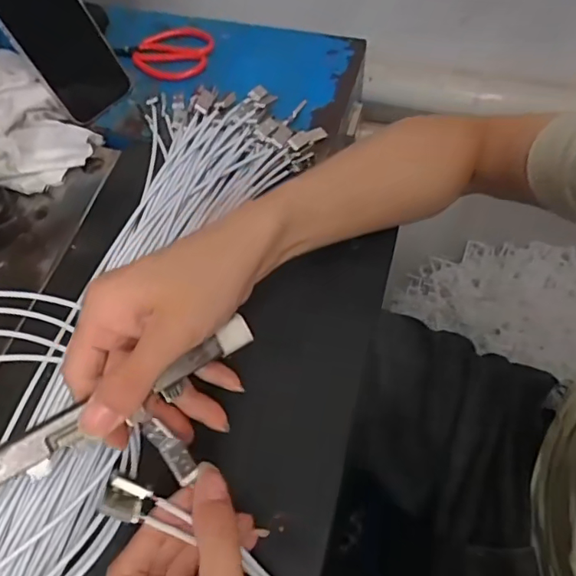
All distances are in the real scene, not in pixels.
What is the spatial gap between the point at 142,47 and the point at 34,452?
44.0cm

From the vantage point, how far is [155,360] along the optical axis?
0.27 meters

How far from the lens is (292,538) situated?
33.3cm

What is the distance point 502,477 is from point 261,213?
363 mm

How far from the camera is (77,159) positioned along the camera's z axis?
18.04 inches

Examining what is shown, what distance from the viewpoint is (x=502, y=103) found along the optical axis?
0.88 meters

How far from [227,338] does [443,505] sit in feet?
1.08

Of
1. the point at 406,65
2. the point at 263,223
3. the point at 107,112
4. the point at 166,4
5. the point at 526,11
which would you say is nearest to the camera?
the point at 263,223

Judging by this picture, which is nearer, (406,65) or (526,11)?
(526,11)

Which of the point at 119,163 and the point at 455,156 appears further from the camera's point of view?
the point at 119,163

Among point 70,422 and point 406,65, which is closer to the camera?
point 70,422

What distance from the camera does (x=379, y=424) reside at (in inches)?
23.80

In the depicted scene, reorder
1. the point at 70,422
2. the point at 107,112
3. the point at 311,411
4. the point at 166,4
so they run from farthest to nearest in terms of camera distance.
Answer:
the point at 166,4 > the point at 107,112 > the point at 311,411 > the point at 70,422

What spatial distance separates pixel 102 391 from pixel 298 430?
0.457 feet

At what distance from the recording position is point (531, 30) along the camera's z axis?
2.741ft

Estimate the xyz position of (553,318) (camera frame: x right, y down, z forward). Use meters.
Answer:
(0.478, 0.052, 0.956)

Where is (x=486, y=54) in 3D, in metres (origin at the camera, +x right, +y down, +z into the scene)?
(0.347, -0.409, 0.890)

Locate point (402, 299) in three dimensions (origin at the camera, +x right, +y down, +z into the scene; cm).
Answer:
(25.5, 2.3, 117.3)

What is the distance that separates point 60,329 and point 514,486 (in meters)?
0.42

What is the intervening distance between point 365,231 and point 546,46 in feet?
2.37

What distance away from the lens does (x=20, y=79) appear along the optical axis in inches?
18.33

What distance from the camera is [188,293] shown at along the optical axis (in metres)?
0.27

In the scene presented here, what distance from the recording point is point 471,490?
0.50 m
